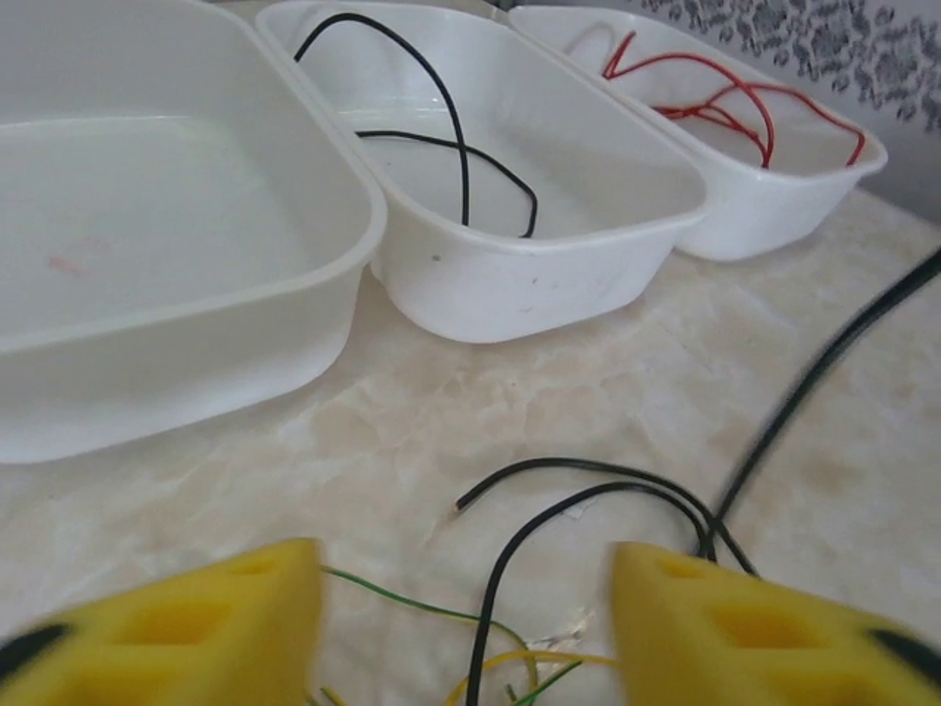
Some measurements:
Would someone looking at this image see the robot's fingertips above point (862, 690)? yes
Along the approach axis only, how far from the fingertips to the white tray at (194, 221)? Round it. 20 cm
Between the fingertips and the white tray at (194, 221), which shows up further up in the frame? the white tray at (194, 221)
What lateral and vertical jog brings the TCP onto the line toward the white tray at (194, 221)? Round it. 13 cm left, 1 cm up
